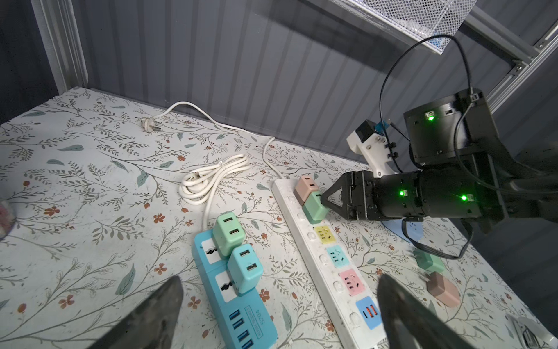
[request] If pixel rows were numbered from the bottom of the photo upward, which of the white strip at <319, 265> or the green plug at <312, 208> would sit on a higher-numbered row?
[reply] the green plug
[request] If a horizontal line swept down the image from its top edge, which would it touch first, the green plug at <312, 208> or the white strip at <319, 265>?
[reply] the green plug
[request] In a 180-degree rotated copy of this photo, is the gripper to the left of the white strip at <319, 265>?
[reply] no
